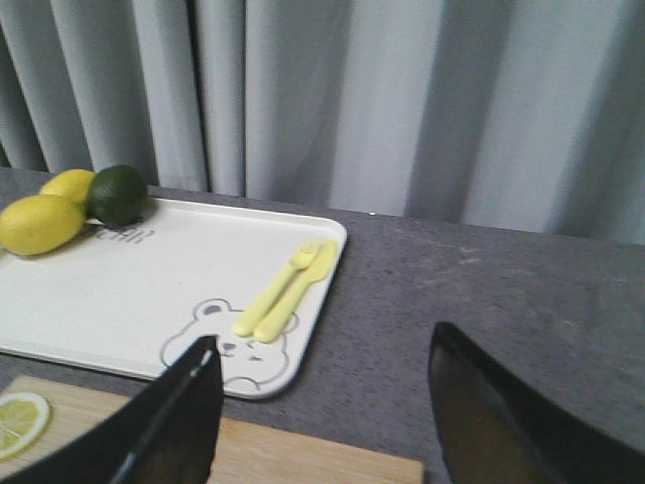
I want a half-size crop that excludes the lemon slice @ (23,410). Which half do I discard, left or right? left
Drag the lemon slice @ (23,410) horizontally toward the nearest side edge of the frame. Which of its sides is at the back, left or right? right
